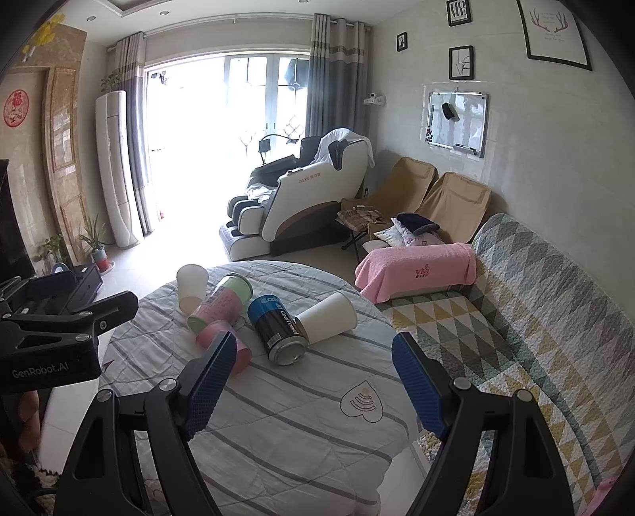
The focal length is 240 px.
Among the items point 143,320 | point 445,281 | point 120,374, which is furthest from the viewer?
point 445,281

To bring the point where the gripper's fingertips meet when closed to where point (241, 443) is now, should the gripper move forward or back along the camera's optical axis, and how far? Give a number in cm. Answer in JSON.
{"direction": "forward", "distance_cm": 11.8}

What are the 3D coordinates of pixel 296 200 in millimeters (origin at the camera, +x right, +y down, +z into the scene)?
(-125, -543, 1795)

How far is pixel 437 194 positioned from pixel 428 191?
0.469 feet

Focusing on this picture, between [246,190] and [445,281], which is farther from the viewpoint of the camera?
[246,190]

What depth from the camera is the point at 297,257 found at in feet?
6.763

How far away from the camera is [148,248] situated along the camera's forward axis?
2105 millimetres

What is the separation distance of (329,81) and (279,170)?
1.208 metres

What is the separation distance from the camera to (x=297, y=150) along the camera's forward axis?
228.6cm

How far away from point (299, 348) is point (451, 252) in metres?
0.983

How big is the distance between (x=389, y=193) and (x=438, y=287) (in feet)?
3.917

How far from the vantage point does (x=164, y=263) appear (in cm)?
188.7

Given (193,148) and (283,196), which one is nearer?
(283,196)

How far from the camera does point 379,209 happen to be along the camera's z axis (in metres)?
2.035

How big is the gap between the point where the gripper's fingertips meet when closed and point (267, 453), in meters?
0.226

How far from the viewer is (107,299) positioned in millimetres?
104

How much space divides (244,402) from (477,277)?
1.173 meters

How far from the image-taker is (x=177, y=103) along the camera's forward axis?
210.9 centimetres

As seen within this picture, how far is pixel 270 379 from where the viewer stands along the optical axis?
0.338m

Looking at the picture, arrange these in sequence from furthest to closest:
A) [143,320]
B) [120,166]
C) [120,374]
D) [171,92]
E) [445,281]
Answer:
[171,92] → [120,166] → [445,281] → [143,320] → [120,374]

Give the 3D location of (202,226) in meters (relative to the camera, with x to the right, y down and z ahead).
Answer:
(-1.253, -0.512, 2.539)

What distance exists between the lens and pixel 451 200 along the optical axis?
1354mm

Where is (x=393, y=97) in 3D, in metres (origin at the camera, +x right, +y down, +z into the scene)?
(0.782, -1.689, 1.838)

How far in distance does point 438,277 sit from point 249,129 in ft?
8.382

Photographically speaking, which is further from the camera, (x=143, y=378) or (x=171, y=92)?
(x=171, y=92)

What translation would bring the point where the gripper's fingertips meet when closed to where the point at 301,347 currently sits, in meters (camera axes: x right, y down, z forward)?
(-0.019, 0.077, 0.225)

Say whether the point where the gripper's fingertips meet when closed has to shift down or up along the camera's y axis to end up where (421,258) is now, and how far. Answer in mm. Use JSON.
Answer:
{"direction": "up", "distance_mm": 97}
